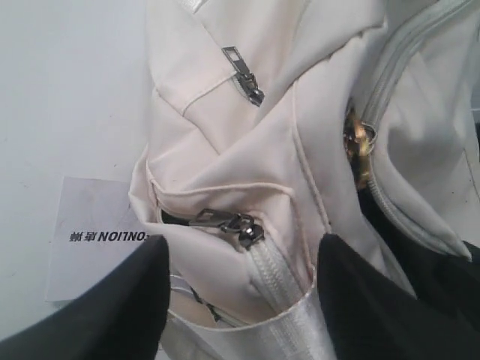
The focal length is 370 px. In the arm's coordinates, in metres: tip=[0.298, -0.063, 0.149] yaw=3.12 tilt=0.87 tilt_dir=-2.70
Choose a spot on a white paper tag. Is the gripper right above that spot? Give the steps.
White paper tag: at (99, 230)
Where the gripper would land: (74, 218)
Error right in the picture ≈ 0.014 m
Error up in the picture ≈ -0.009 m
Picture right, in the arm's axes = (cos(yaw), sin(yaw)) = (cos(3.12), sin(3.12)) = (-1.000, 0.022)
Picture up, in the arm's axes = (-sin(yaw), cos(yaw)) = (-0.022, -1.000)
Move = error right × picture right + error up × picture up = 0.014 × (-1.000, 0.022) + (-0.009) × (-0.022, -1.000) = (-0.014, 0.009) m
New position = tip + move = (0.298, -0.063) + (-0.014, 0.009) = (0.284, -0.054) m
Length of the move = √((-0.014)² + 0.009²) = 0.017 m
Lined up (within 0.02 m)? 0.017 < 0.02, so yes
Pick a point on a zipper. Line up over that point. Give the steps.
Zipper: at (245, 82)
Where the gripper would land: (74, 218)
Error right in the picture ≈ 0.073 m
Error up in the picture ≈ 0.079 m
Picture right, in the arm's axes = (cos(yaw), sin(yaw)) = (cos(3.12), sin(3.12)) = (-1.000, 0.022)
Picture up, in the arm's axes = (-sin(yaw), cos(yaw)) = (-0.022, -1.000)
Move = error right × picture right + error up × picture up = 0.073 × (-1.000, 0.022) + 0.079 × (-0.022, -1.000) = (-0.075, -0.077) m
New position = tip + move = (0.298, -0.063) + (-0.075, -0.077) = (0.223, -0.140) m
Length of the move = √((-0.075)² + (-0.077)²) = 0.107 m
Lined up before the move (within 0.02 m)? 0.107 ≥ 0.02, so no
